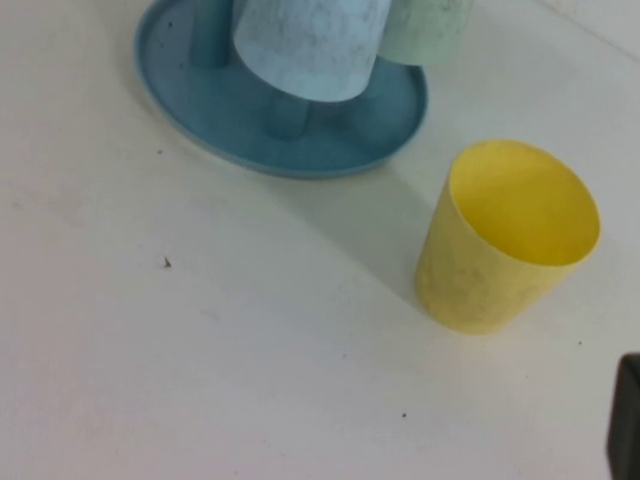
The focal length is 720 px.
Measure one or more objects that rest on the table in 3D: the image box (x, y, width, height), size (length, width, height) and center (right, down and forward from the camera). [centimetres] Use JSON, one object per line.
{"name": "yellow cup", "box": [416, 140, 185, 194], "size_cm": [7.6, 7.5, 8.6], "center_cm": [8.7, 0.6, 37.0]}

